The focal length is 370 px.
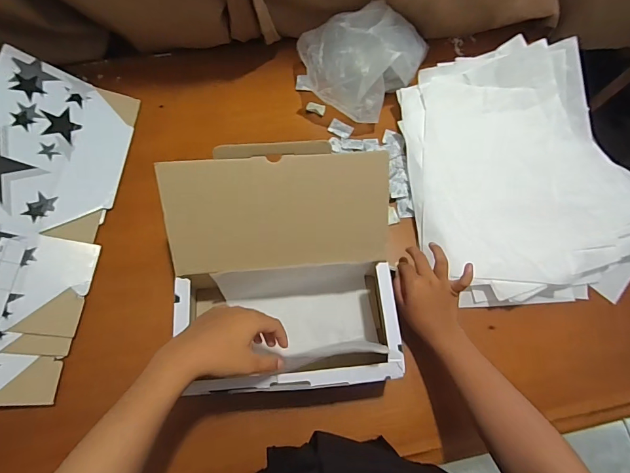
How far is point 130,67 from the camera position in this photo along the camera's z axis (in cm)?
71.1

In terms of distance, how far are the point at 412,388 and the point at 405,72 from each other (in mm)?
505

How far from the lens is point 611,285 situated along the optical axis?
1.916 ft

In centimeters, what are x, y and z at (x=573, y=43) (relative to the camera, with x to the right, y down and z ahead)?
(41.7, -31.1, 59.5)

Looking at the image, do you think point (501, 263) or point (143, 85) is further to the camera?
point (143, 85)

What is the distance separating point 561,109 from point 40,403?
3.015 ft

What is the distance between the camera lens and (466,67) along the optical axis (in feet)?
2.107

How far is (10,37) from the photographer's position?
23.46 inches

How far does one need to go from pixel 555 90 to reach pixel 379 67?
300 mm

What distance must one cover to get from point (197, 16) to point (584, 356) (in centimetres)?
80.7

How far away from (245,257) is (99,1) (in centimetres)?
47.1

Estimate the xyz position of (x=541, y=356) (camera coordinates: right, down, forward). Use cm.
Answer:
(34.2, 18.0, 55.7)

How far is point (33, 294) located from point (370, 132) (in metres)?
0.598

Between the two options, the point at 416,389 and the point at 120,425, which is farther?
the point at 416,389

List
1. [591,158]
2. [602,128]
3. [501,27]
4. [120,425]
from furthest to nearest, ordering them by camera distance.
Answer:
[602,128] > [501,27] > [591,158] > [120,425]

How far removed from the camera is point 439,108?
2.104 ft

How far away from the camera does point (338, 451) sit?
33.8cm

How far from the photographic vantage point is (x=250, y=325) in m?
0.395

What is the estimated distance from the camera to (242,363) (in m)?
0.376

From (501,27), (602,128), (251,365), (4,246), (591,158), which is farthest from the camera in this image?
(602,128)

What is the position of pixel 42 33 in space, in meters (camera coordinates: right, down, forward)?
(-0.463, -0.344, 0.627)

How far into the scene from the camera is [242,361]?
0.376 meters

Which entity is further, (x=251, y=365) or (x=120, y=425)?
(x=251, y=365)
